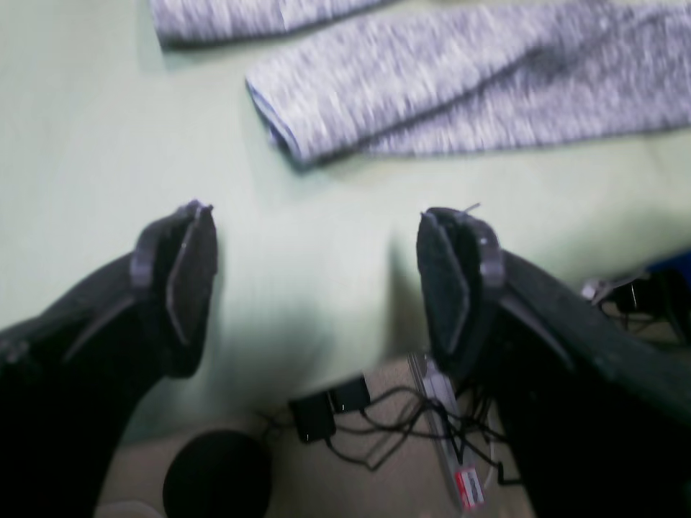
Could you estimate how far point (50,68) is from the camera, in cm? 14.0 cm
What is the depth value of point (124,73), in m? 0.146 m
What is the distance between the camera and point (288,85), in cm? 14.7 cm
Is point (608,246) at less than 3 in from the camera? no
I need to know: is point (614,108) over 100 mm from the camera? yes
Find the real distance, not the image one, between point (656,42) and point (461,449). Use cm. 92.0 cm
